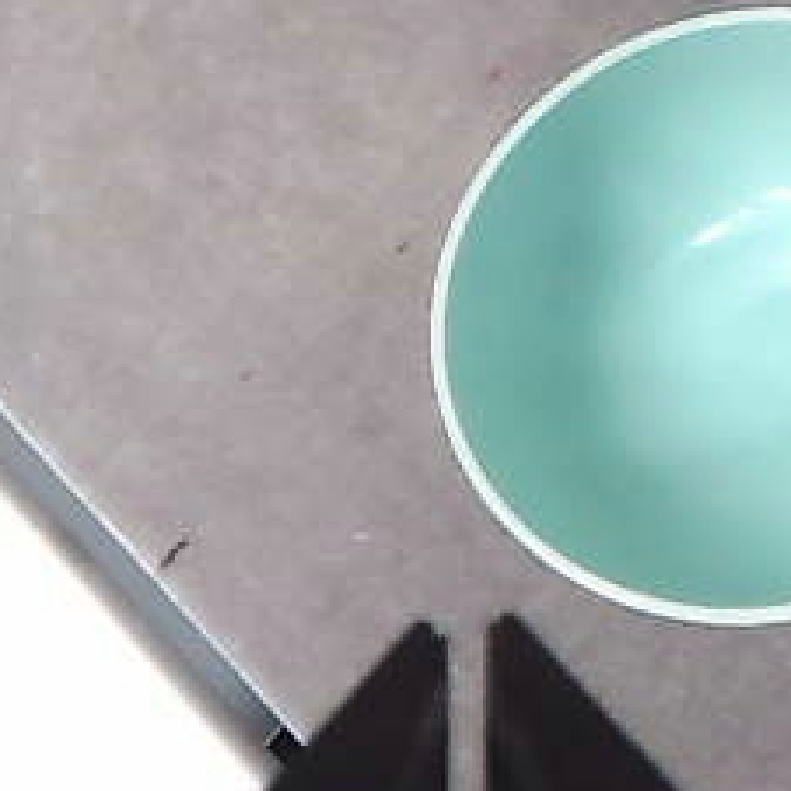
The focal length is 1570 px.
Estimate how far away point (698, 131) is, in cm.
33.4
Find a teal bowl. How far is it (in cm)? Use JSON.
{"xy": [761, 299], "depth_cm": 34.6}
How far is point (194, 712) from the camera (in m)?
0.36
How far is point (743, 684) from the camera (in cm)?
32.5
